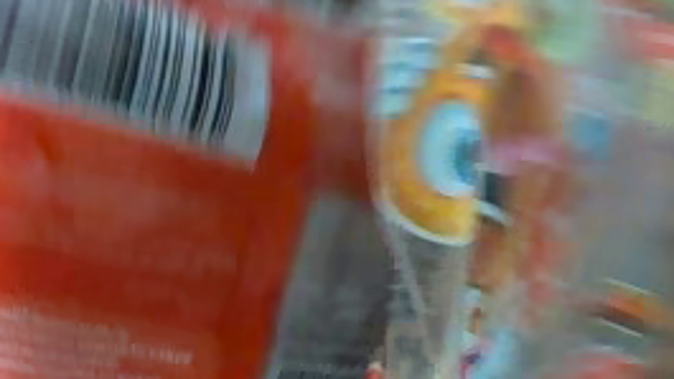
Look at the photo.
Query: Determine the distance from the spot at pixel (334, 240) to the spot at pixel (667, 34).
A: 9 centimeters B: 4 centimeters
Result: A
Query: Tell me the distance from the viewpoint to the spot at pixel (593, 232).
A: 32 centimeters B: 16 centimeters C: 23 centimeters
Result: B
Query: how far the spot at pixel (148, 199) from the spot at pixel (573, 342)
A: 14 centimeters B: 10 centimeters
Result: B
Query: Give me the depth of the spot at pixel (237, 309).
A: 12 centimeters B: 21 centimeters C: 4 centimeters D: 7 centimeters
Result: A
